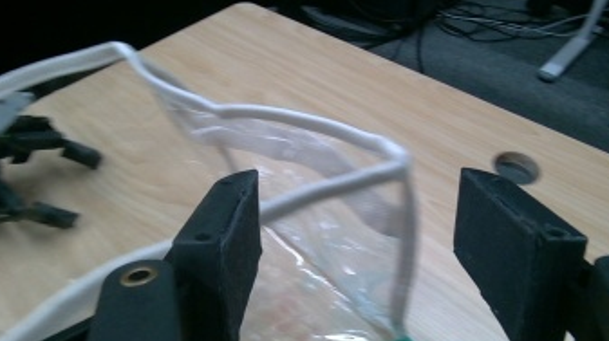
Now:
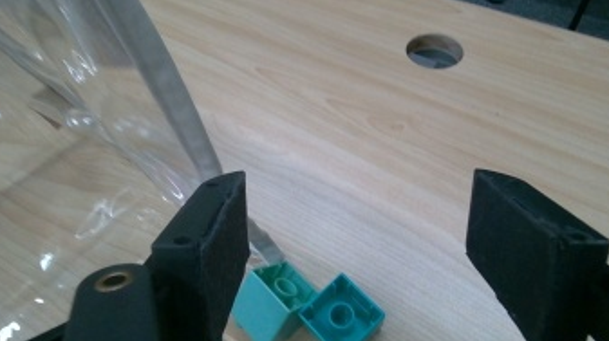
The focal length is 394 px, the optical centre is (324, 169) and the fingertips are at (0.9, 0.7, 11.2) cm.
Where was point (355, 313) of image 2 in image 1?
out of view
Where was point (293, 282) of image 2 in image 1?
out of view
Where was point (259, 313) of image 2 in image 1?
out of view
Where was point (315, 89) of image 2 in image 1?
[419, 190]
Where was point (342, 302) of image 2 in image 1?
out of view
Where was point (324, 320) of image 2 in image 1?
out of view
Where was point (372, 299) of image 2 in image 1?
out of view
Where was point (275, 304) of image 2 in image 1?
out of view
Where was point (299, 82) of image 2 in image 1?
[410, 185]
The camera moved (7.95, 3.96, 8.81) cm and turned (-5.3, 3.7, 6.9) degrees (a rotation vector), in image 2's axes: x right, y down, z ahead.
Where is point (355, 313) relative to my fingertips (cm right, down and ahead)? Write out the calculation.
Same point in image 1: out of view, so can't triangulate
Depth by eye ≈ 20.1 cm
Right of the camera = (x - centre x) × depth / focal length = (355 - 324) × 20.1 / 394 = 1.6 cm
Down from the camera = (y - centre y) × depth / focal length = (313 - 169) × 20.1 / 394 = 7.3 cm
Offset = (right, down, depth) - fingertips = (1.6, 7.3, 20.1) - (0.9, 0.7, 11.2) = (0.7, 6.6, 8.9) cm
Between the fingers? no
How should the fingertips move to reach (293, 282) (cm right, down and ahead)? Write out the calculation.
Same point in image 1: out of view, so can't triangulate
Depth by eye ≈ 22.1 cm
Right of the camera = (x - centre x) × depth / focal length = (293 - 324) × 22.1 / 394 = -1.7 cm
Down from the camera = (y - centre y) × depth / focal length = (282 - 169) × 22.1 / 394 = 6.3 cm
Offset = (right, down, depth) - fingertips = (-1.7, 6.3, 22.1) - (0.9, 0.7, 11.2) = (-2.6, 5.6, 10.9) cm
Between the fingers? no
